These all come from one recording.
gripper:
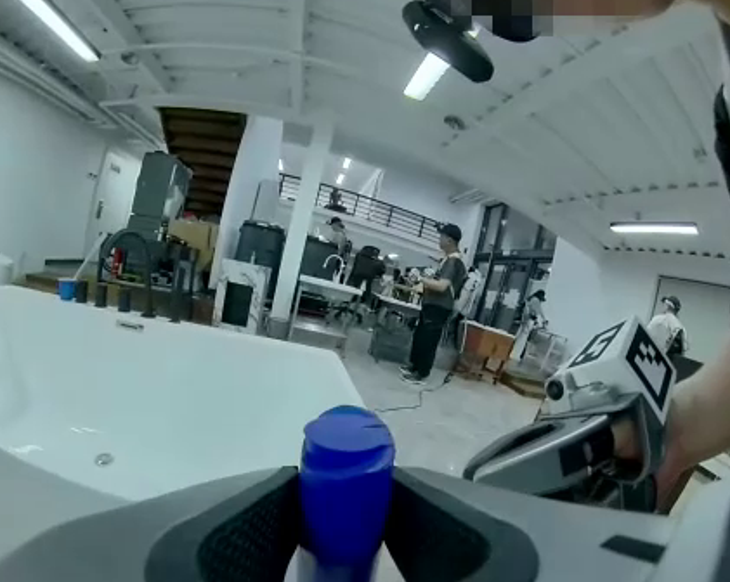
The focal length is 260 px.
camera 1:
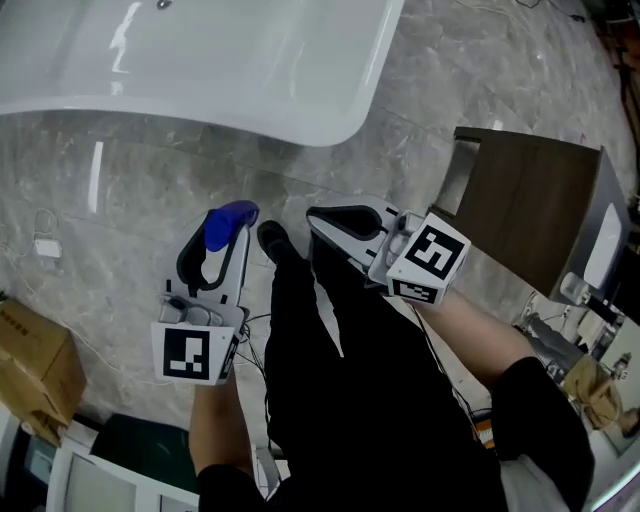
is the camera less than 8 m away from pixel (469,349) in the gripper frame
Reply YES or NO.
YES

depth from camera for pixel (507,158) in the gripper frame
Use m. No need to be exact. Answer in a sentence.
Its depth is about 3.1 m.

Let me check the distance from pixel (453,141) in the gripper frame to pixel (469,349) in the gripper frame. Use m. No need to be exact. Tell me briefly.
~2.7 m

